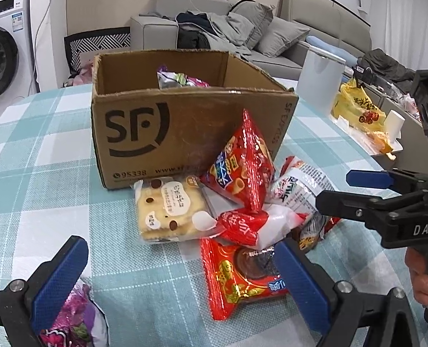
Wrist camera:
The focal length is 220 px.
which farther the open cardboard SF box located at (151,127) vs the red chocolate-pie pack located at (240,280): The open cardboard SF box
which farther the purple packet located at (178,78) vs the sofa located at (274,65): The sofa
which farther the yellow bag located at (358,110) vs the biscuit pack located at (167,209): The yellow bag
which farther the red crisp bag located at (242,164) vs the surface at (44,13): The surface at (44,13)
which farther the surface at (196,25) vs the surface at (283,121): The surface at (196,25)
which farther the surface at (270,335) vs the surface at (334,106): The surface at (334,106)
